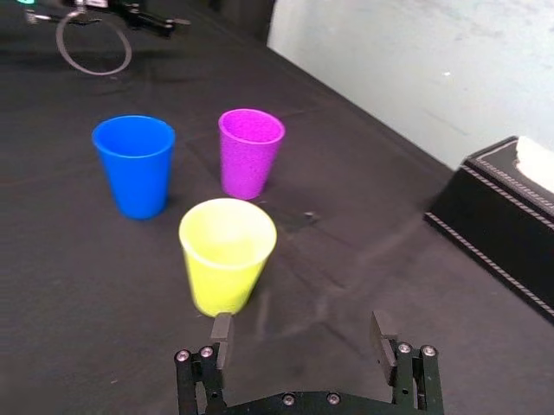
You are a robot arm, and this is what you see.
1. What would the blue cup at column 134, row 164 measure tip to tip in m? Number only.
0.093
2. how wide the blue cup at column 134, row 164 is in m? Number only.
0.054
3. Let me know the depth of the yellow-green cup at column 227, row 255. Answer in m. Number only.
0.280
